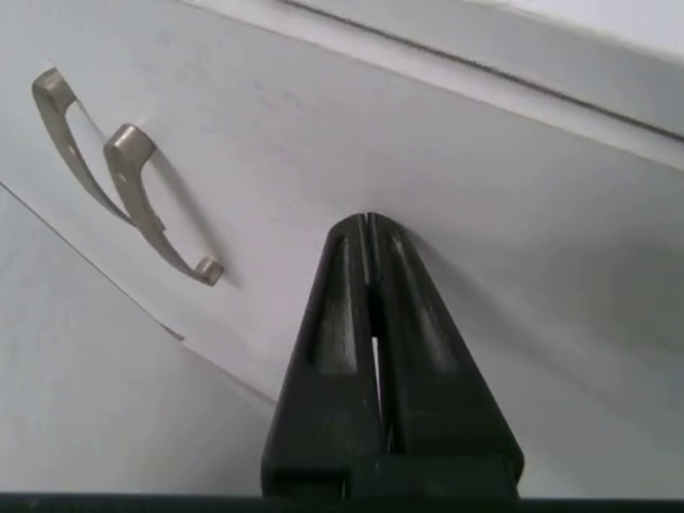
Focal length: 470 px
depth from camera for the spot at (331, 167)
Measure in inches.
about 5.3 in
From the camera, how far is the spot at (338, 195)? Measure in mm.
about 144 mm
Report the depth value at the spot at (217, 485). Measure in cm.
about 75.7 cm
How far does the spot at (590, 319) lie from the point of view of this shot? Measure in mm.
about 130 mm
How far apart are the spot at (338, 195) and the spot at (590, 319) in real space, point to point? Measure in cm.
about 8.1 cm
